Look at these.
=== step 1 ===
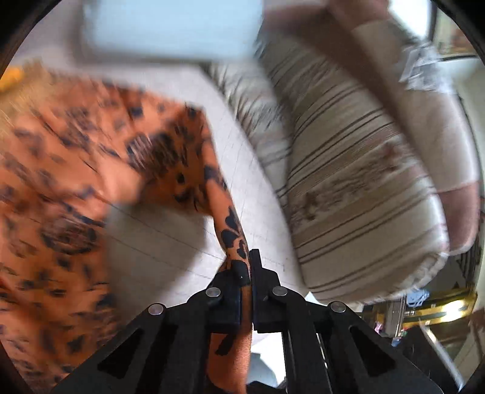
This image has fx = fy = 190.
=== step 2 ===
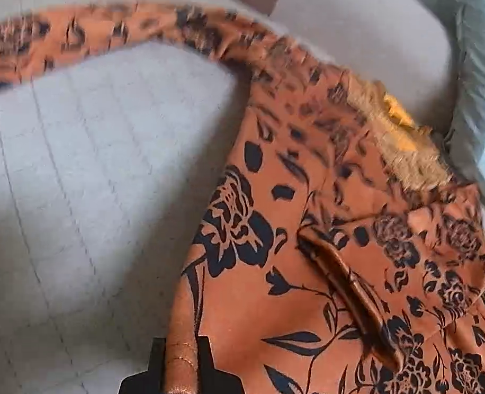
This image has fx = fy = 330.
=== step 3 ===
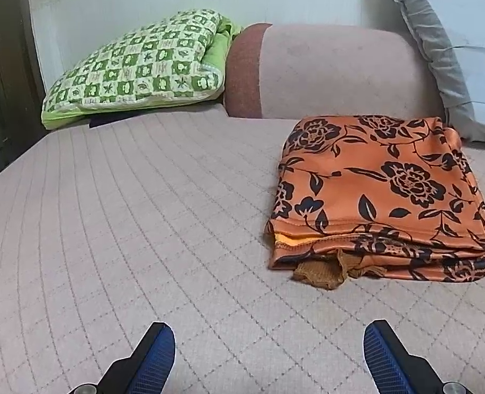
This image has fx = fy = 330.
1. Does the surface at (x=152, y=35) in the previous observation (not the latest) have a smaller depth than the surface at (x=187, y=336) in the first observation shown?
Nope
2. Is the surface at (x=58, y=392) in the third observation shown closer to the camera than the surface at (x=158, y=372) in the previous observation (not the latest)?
Nope
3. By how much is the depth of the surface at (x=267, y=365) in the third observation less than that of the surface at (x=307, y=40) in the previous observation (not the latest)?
15.0 inches
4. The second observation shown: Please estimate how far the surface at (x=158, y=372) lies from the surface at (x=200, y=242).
3.5 inches
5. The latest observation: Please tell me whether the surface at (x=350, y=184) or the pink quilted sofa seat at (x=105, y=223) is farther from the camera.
The pink quilted sofa seat at (x=105, y=223)
